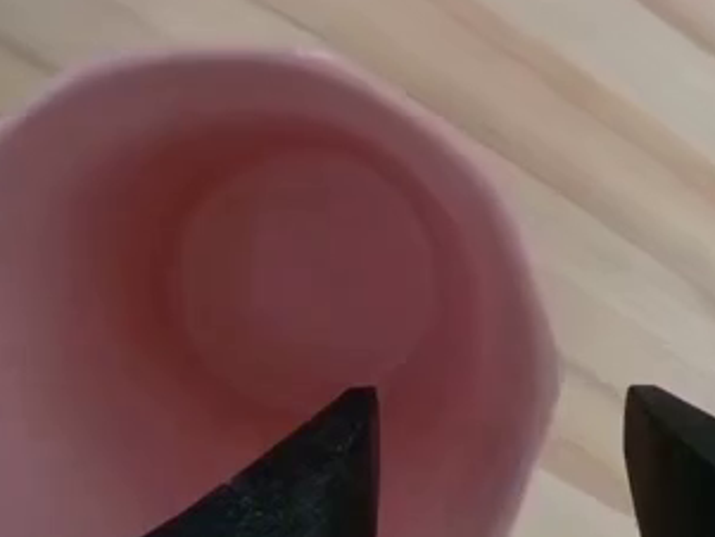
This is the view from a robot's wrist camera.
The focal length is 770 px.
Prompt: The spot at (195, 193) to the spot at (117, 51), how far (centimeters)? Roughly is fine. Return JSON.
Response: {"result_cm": 4}

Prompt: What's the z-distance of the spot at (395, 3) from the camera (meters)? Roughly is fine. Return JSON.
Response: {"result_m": 0.20}

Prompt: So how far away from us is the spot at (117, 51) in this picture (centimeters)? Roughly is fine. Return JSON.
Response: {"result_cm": 20}

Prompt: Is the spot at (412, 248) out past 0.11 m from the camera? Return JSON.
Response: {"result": true}

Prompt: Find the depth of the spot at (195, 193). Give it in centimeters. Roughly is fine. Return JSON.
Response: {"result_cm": 19}

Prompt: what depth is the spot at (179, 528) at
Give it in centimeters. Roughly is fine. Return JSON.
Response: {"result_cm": 7}

